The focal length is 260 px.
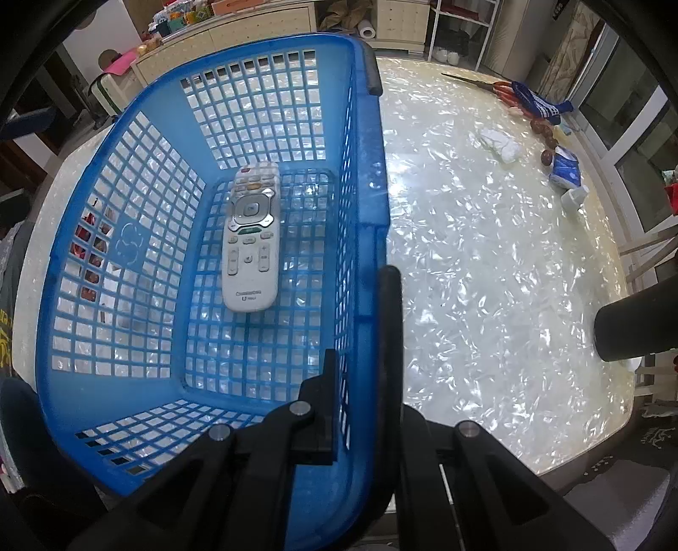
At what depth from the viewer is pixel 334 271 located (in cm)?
21.3

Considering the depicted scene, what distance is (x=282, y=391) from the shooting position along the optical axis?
191 millimetres

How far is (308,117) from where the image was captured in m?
0.186

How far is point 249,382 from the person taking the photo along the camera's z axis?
7.60 inches

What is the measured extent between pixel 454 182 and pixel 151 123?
0.295m

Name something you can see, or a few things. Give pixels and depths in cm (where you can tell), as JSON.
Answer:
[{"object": "white crumpled wad", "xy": [500, 144], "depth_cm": 25.2}, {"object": "blue packet", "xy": [566, 170]}, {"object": "white remote control", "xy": [252, 237], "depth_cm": 18.1}, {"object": "blue plastic basket", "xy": [127, 403]}, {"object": "blue striped cloth", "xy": [538, 100]}]

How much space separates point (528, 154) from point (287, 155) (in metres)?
0.324

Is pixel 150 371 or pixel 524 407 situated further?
pixel 524 407

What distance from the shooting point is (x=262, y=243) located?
18.1 centimetres

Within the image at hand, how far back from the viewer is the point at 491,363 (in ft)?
0.646

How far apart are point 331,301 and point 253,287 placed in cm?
6.3

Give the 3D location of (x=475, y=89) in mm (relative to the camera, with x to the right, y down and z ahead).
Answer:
(224, -336, 297)

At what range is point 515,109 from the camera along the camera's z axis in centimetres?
27.4

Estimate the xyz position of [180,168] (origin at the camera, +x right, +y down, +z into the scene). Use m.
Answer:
(-0.143, -0.107, 0.179)

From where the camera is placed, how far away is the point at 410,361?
0.201 meters

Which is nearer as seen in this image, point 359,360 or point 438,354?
point 359,360

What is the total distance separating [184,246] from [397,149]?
0.799 feet

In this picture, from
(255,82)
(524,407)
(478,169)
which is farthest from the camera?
(478,169)
